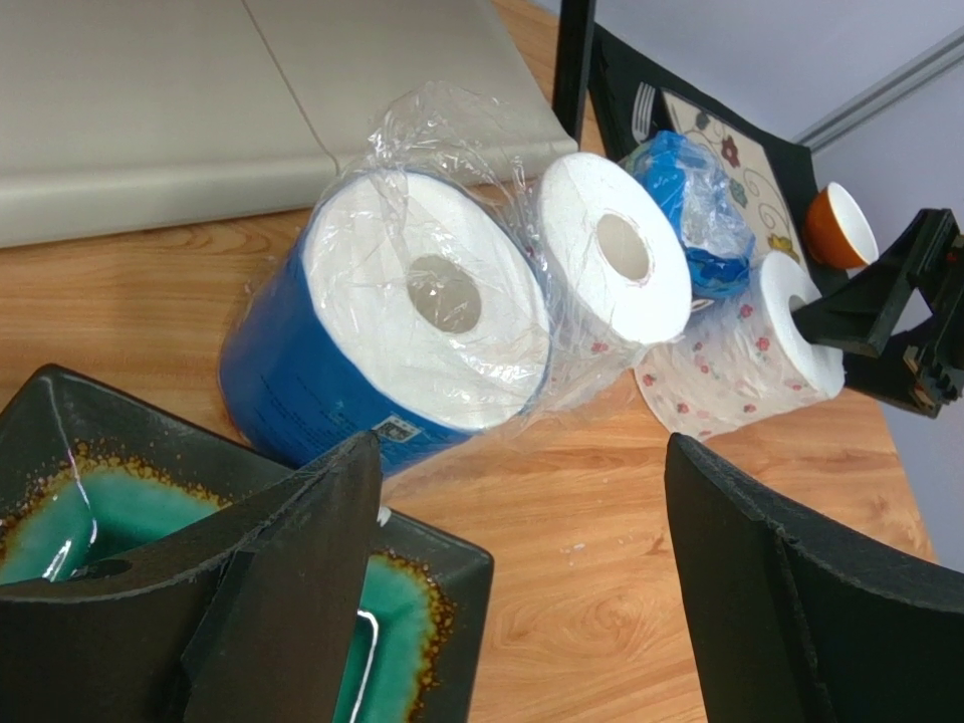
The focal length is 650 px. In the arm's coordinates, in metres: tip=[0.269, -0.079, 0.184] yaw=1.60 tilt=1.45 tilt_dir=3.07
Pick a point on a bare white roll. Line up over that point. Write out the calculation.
Bare white roll: pixel (608, 244)
Where the gripper would land: (253, 582)
Gap right in the image ≈ 0.103 m
Gap up in the image ≈ 0.162 m
Image right, in the arm's axes = (cos(yaw), sin(yaw)) = (cos(1.60), sin(1.60)) = (-0.029, 1.000)
Image up, in the arm's axes = (-sin(yaw), cos(yaw)) = (-1.000, -0.029)
Move = gap right × image right + gap up × image up = 0.103 × (-0.029, 1.000) + 0.162 × (-1.000, -0.029) = (-0.165, 0.098) m
New position = tip + move = (0.269, -0.079) + (-0.165, 0.098) = (0.104, 0.019) m
Distance to move = √((-0.165)² + 0.098²) = 0.192 m
Lined up before the move (within 0.02 m)? 0.192 ≥ 0.02, so no
